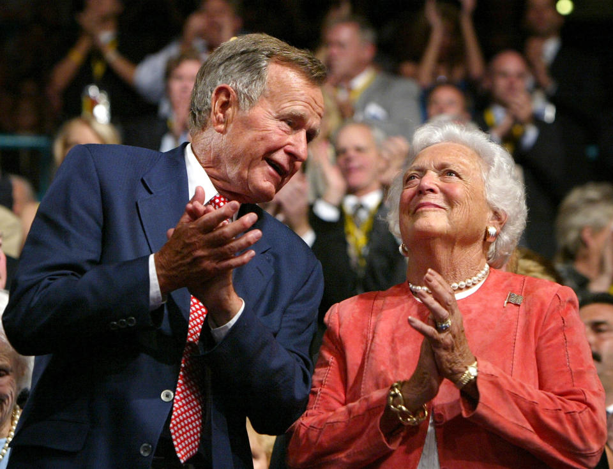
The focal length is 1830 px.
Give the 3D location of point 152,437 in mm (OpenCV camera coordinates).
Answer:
(-365, 481, 4320)

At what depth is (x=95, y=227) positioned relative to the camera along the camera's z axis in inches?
178

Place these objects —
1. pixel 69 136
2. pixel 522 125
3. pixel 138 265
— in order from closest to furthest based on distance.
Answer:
pixel 138 265, pixel 69 136, pixel 522 125

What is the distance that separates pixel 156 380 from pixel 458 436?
2.82 feet

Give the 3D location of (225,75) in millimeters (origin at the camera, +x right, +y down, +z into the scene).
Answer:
(-222, -434, 4980)

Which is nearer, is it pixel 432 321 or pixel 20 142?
pixel 432 321

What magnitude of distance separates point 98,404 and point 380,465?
33.9 inches

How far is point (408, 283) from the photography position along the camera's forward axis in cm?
539

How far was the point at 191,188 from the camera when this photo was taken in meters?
4.93

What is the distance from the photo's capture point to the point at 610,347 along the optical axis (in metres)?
6.94

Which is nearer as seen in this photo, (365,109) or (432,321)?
(432,321)

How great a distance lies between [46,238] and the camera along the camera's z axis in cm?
442

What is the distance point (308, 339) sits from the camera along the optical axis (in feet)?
16.4

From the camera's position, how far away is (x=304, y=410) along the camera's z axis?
5016mm

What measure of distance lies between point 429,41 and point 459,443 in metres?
9.41

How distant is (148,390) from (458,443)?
0.88m

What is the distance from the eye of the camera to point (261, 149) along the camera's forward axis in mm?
4844

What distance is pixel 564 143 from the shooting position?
12.5 metres

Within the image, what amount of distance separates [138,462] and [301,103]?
1187mm

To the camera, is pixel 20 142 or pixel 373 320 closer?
pixel 373 320

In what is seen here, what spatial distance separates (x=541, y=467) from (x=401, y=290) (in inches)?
35.1

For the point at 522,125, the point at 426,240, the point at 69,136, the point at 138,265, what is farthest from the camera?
the point at 522,125

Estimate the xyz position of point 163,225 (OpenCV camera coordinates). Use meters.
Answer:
(-0.37, -0.02, 4.67)
